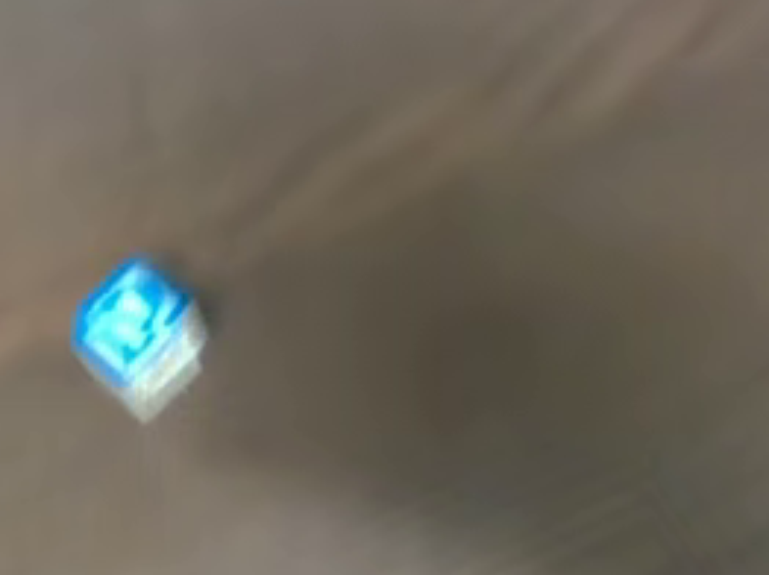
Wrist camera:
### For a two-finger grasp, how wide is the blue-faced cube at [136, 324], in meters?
0.046 m

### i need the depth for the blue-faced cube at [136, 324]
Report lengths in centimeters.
31.5 cm

